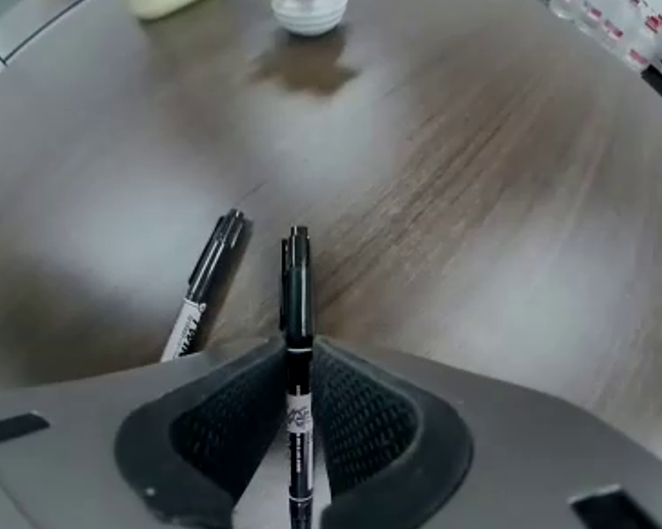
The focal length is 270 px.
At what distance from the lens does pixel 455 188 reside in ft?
0.48

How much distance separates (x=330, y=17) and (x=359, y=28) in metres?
0.04

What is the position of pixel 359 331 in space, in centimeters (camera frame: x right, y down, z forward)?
(1.3, 3.1, 12.9)

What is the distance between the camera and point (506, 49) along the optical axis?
0.18 m

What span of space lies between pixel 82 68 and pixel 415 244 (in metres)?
0.38

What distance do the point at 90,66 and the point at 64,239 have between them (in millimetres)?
220

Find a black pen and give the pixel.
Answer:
(297, 375)

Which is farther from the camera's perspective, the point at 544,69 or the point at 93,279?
the point at 544,69

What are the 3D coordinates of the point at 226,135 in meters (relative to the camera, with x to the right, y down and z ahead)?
(-0.067, -0.082, 0.155)

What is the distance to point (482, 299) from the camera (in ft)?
0.43

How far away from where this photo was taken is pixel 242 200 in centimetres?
14.4

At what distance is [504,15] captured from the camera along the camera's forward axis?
0.19m

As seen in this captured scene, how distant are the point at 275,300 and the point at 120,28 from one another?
0.38 metres

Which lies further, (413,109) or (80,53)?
(80,53)

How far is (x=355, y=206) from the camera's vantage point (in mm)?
143

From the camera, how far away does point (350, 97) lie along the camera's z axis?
161 mm

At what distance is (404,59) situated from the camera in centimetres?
17.0

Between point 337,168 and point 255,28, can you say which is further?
point 255,28
